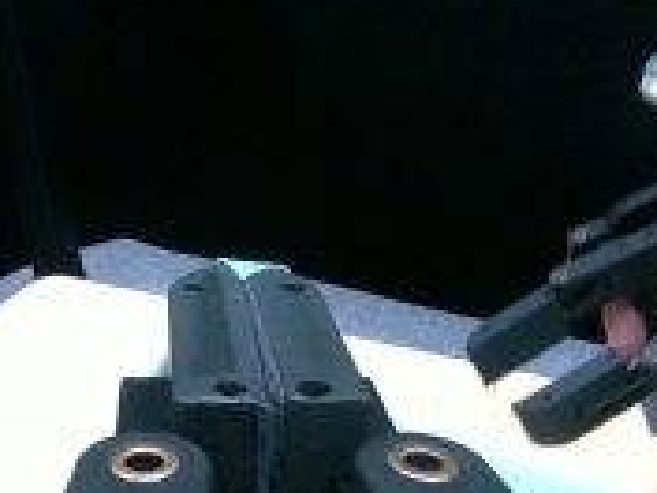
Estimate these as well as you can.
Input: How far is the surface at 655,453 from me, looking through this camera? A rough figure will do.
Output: 53 cm
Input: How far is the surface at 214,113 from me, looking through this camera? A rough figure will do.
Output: 151 cm
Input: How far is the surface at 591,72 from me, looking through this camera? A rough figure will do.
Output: 125 cm
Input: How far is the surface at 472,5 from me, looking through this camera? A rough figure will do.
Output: 128 cm
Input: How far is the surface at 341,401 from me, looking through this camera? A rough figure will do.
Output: 8 cm
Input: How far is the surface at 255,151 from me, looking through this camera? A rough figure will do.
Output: 152 cm
